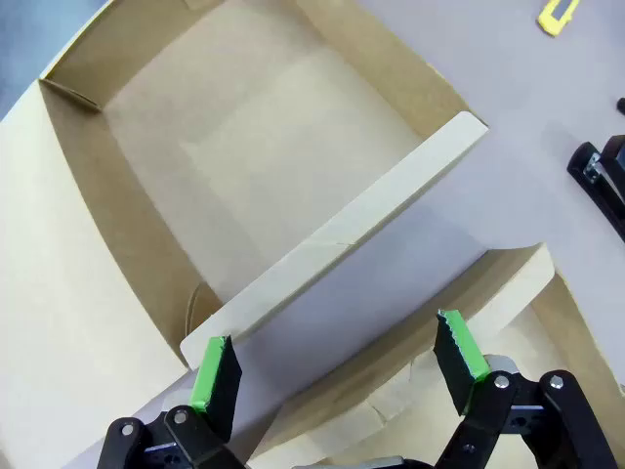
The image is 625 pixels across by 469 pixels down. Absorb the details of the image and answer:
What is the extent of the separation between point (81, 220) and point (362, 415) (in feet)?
0.58

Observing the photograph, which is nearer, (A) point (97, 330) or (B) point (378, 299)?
(A) point (97, 330)

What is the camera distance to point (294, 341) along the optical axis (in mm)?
240

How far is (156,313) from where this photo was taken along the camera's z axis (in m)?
0.17

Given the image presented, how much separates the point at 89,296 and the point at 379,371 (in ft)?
0.51

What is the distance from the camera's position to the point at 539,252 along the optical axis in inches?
5.44

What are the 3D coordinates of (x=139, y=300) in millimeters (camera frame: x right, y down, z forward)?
(-88, 31, 165)

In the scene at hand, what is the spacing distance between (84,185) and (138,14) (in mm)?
147

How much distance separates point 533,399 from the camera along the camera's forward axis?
8.2 centimetres

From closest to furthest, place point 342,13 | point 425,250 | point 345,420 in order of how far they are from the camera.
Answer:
point 345,420 < point 342,13 < point 425,250

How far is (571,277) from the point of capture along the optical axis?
0.711 ft

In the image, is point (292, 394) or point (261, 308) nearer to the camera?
point (261, 308)

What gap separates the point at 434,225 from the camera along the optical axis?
0.23 m

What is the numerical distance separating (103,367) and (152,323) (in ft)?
0.13

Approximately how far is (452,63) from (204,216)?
22.3cm

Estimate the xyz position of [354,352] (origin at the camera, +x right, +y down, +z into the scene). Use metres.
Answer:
(0.029, 0.077, 0.233)

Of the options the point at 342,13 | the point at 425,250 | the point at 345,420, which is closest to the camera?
the point at 345,420

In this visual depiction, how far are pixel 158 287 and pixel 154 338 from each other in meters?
0.04

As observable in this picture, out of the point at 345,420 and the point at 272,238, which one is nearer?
the point at 345,420

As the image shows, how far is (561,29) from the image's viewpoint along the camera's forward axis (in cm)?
22.1

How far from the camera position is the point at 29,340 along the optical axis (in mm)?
158

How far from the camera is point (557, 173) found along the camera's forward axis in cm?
22.2

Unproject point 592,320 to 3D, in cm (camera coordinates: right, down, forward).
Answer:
(22.0, 6.4, 21.2)
